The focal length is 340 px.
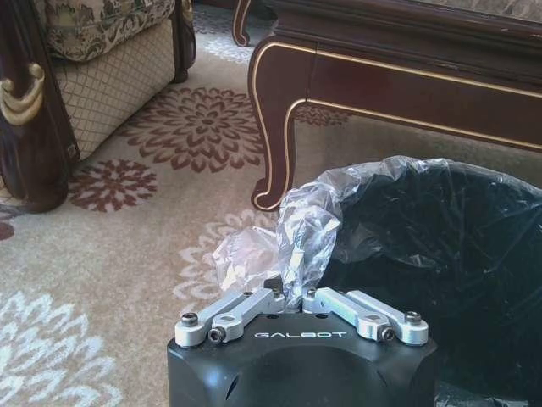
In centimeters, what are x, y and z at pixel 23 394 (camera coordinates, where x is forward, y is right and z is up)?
(49.8, -37.6, -27.8)

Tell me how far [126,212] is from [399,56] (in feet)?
2.227

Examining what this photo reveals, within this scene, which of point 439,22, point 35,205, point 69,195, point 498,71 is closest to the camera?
point 439,22

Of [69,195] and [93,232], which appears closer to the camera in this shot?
[93,232]

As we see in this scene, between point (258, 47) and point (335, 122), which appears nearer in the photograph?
point (258, 47)

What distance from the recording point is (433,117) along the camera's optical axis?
0.642m

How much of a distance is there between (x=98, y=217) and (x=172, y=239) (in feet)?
0.623

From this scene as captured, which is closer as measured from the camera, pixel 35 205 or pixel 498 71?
pixel 498 71

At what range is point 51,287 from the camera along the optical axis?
24.92 inches

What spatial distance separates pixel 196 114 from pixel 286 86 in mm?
646

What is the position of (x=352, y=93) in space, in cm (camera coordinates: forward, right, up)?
(64.0, 15.2, 22.1)

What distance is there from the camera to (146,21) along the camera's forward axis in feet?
3.016

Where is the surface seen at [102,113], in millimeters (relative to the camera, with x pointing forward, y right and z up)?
(895, -461, 258)

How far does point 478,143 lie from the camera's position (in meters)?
1.319

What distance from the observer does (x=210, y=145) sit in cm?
107.4

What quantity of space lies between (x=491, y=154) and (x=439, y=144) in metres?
0.202

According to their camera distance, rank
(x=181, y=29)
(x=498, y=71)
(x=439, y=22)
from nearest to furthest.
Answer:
(x=439, y=22) < (x=498, y=71) < (x=181, y=29)

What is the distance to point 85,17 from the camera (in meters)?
0.693

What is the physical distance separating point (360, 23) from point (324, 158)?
0.572 metres

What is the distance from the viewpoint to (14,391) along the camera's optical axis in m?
0.500

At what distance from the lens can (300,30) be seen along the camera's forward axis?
22.95 inches

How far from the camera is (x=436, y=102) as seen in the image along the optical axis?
2.044 feet

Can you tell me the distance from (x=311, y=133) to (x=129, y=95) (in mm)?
616
